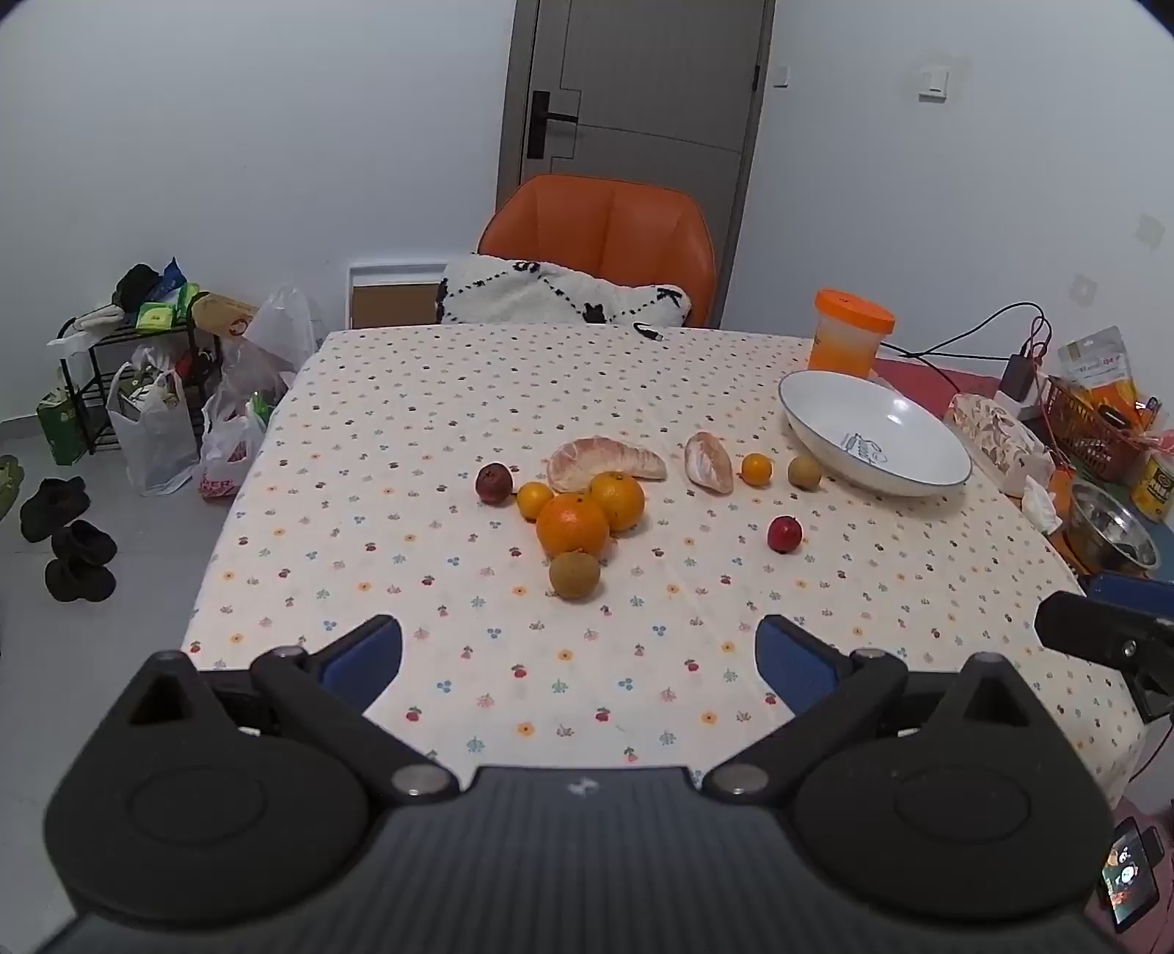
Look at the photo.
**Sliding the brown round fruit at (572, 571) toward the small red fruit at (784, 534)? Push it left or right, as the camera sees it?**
right

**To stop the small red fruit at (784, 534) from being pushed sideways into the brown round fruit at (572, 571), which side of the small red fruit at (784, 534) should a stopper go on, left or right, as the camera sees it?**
left

